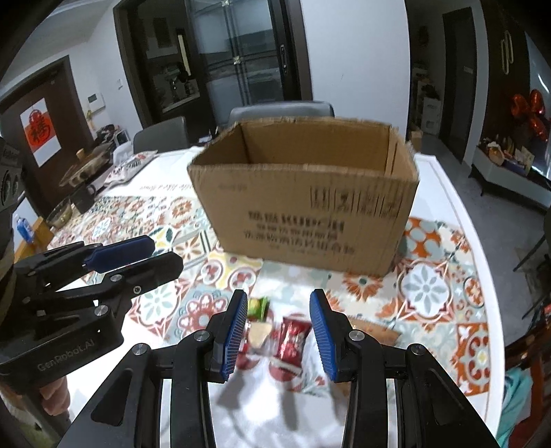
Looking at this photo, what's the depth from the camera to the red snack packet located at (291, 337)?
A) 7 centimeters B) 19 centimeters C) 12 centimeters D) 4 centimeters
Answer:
B
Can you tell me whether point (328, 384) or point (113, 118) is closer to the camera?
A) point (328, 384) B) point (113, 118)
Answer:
A
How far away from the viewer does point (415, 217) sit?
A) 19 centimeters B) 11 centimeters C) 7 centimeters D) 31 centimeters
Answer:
D
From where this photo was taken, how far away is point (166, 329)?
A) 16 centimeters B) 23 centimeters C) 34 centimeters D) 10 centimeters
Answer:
B
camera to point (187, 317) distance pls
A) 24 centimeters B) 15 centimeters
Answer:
A
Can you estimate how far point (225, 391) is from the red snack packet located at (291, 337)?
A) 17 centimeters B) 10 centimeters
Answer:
B
